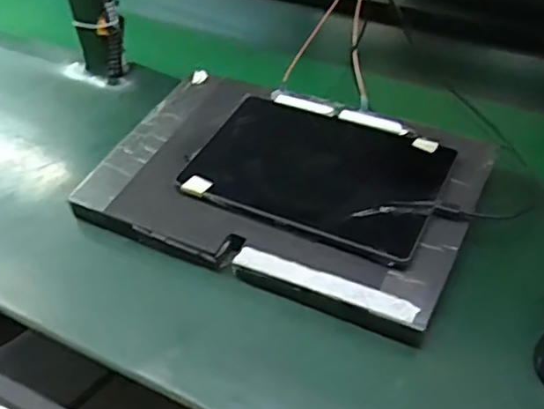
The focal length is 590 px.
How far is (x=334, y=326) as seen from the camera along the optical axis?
52.2 cm

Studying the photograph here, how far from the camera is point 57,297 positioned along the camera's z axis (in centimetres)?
57.4

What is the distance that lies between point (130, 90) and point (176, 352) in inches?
16.36

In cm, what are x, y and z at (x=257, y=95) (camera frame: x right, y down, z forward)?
(-1.8, -13.3, 73.3)

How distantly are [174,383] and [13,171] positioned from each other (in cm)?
35.3

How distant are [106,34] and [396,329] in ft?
1.73

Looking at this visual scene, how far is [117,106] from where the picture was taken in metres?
0.79

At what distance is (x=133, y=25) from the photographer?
1.16 m

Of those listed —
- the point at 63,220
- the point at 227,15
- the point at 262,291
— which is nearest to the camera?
the point at 262,291

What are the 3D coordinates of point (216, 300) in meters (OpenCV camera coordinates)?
(-0.051, 0.088, 0.543)

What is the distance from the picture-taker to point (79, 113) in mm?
780

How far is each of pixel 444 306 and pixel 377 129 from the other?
228 millimetres

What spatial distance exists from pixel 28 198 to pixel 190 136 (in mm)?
194

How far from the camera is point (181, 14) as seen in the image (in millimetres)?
1171

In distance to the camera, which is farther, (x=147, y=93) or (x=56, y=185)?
(x=147, y=93)

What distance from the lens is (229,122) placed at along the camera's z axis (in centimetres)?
67.7

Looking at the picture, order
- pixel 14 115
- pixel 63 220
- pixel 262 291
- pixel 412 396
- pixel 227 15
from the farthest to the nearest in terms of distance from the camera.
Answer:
pixel 227 15 > pixel 14 115 > pixel 63 220 > pixel 262 291 > pixel 412 396

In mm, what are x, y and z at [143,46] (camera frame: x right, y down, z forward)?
(-252, -310, 1179)

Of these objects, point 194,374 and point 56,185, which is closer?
point 194,374

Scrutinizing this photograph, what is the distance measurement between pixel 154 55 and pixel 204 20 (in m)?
0.12

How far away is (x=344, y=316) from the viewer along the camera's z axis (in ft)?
1.74

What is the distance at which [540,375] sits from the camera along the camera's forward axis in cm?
49.4

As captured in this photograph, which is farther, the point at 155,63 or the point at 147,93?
the point at 155,63
